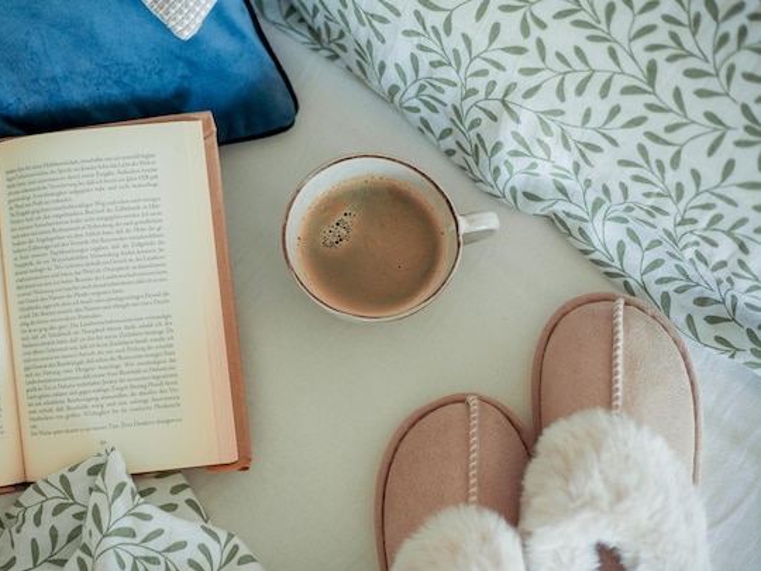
how far away is the white coffee mug from the camera in this shot
[millimeters] No need to be exact. Return JSON. Answer: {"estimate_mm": 652}
Tell me the distance between the camera and the beige slipper @ column 617, row 370. [millimeters] No need to be exact. Return JSON. Answer: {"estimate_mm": 643}
How far does the book page @ column 112, row 293 lie from the point of view of this shot? [millimeters] No need to be exact. Return JSON. Answer: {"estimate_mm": 631}
